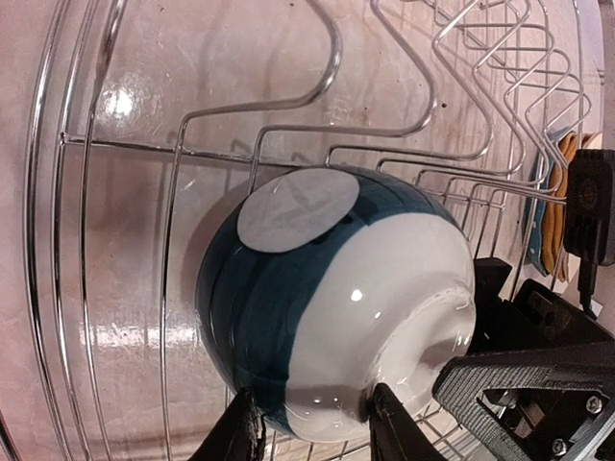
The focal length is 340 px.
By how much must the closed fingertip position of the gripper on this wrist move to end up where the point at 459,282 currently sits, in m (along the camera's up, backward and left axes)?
(0.034, -0.007, -0.047)

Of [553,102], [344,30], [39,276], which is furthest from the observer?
[553,102]

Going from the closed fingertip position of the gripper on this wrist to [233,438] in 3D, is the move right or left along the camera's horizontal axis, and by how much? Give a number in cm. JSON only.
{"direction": "left", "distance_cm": 1.8}

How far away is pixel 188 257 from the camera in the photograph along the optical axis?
14.5cm

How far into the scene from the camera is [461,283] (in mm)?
102

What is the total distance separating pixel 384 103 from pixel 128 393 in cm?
21.0

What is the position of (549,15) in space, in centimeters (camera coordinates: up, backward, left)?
(28.4, -30.4, -31.8)

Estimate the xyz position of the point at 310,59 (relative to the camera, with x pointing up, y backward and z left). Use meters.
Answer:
(0.085, -0.153, -0.001)

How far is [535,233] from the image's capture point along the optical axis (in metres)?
0.320

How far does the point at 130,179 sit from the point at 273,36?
91mm

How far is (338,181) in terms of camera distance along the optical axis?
10.6cm

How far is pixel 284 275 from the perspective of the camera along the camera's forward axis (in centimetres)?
8.9

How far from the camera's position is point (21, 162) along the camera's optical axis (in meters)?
0.096

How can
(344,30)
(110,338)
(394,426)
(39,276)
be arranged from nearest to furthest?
(394,426)
(39,276)
(110,338)
(344,30)

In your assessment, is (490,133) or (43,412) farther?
(490,133)

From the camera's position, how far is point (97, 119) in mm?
110

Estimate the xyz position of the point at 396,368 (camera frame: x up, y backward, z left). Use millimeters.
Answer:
(-42, -97, -27)

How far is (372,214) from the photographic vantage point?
92mm

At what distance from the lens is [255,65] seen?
5.48 inches

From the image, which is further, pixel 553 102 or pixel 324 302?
pixel 553 102

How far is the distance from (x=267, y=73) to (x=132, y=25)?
0.065 meters

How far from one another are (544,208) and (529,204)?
2.1 centimetres

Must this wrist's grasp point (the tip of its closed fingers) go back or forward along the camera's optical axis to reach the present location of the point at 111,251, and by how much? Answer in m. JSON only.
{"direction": "forward", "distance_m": 0.031}

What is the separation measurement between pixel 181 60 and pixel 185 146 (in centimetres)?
3.7

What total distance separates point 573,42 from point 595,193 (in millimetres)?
481

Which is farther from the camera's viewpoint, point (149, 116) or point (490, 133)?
point (490, 133)

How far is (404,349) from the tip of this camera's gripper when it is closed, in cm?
3.2
